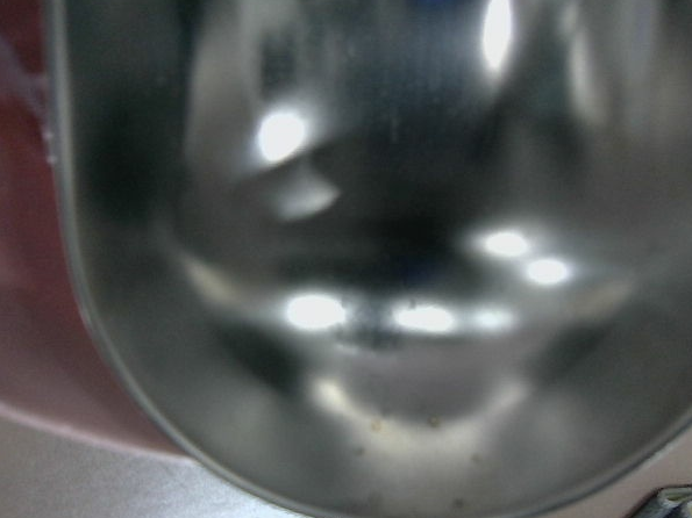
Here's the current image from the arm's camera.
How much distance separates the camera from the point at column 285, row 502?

~9cm

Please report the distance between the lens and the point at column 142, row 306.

~10cm

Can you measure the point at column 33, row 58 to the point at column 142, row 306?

~5cm

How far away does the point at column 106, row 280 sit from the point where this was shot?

~9cm

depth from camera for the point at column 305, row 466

~9cm

